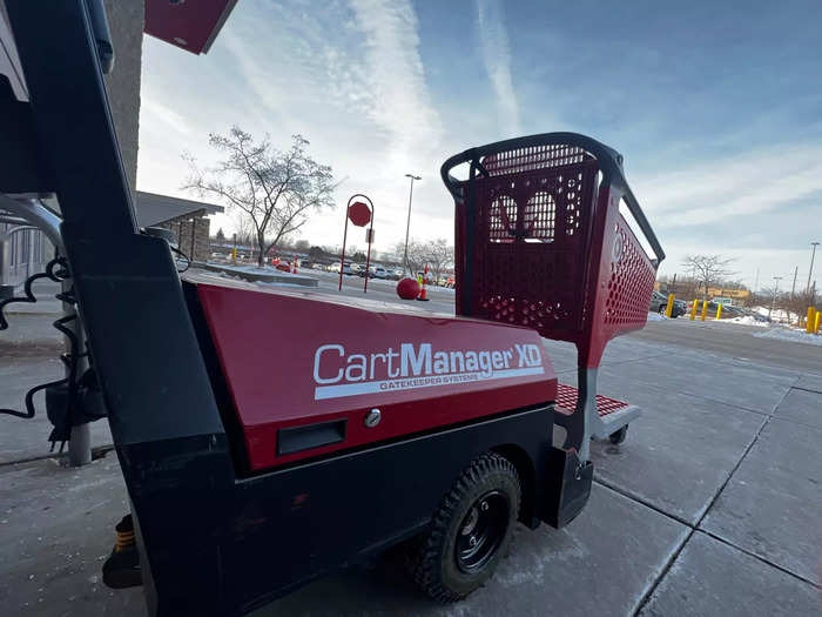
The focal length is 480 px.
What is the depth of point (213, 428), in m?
0.904
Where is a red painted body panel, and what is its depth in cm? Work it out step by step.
Location: (335, 349)
Edge pixels: (219, 353), (553, 381)
Apparent size = √((553 - 219)² + (381 - 353)²) = 335 px
Physical size ≈ 75.0 cm
Depth = focal length × physical size / apparent size = 480 × 75.0 / 335 = 107.5 cm
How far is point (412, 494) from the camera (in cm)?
118.3
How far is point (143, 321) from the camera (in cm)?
88.0
